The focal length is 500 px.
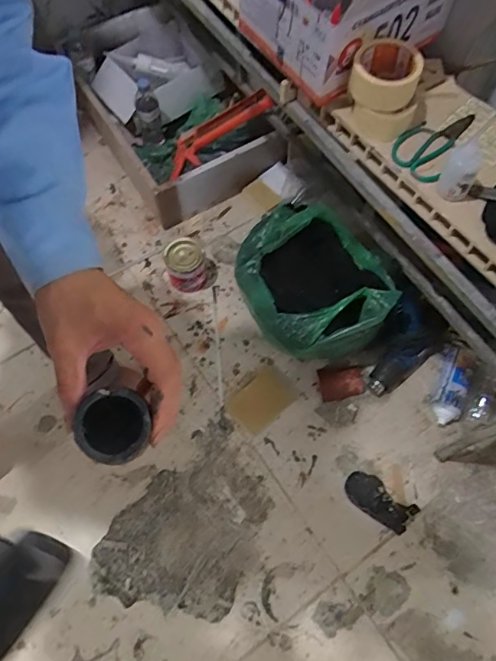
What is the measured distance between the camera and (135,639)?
0.95 metres

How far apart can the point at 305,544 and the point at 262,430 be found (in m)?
0.25

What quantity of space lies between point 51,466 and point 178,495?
28.6 centimetres

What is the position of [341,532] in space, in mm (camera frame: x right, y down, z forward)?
(193, 419, 1036)

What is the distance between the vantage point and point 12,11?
36.4 centimetres

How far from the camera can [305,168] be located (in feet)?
4.08

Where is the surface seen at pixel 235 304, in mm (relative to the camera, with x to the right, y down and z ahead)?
(-31, -63, 1226)

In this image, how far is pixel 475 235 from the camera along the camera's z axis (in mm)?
735

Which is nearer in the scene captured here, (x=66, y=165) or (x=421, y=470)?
(x=66, y=165)

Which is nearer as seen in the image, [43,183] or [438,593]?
[43,183]

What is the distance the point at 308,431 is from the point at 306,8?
0.80 metres

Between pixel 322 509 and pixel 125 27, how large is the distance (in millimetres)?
1358

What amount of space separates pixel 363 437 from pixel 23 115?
3.069ft

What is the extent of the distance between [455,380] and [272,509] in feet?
1.68

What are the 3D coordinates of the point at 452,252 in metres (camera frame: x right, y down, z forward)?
(0.316, -0.121, 0.771)

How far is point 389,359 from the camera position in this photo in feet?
3.71

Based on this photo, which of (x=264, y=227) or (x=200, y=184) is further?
(x=200, y=184)

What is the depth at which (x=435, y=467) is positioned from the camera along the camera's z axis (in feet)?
3.56

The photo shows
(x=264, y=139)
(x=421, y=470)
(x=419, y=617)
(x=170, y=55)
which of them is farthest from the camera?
(x=170, y=55)

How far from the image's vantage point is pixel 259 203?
4.331ft

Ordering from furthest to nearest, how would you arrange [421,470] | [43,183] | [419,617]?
[421,470] → [419,617] → [43,183]

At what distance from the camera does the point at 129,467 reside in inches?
42.65

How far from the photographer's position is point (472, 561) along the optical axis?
1.03m
